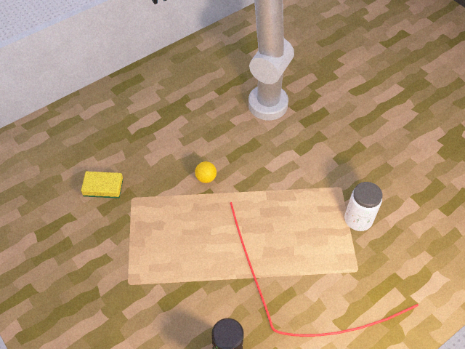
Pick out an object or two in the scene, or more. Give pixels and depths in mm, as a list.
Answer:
- sponge (102, 185): 1478 mm

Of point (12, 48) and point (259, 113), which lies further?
point (259, 113)

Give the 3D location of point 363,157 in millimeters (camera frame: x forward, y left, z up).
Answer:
(1569, -361, 47)

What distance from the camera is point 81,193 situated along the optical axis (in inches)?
58.96

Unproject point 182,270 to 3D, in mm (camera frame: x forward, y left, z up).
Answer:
(1375, 120, -232)

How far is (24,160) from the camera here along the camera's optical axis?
155.6 cm

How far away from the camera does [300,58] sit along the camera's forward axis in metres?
1.782

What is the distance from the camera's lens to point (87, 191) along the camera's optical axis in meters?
1.469

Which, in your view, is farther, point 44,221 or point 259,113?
point 259,113

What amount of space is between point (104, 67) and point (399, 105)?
0.886 meters

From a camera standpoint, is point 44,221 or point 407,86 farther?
point 407,86

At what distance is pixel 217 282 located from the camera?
1359 mm

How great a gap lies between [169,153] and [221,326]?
56.7cm

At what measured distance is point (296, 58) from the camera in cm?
178.2

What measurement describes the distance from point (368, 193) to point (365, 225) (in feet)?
0.321

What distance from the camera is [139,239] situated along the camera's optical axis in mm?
1421

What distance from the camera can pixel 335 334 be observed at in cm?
128.6

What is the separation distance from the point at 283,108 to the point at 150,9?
48.6 cm
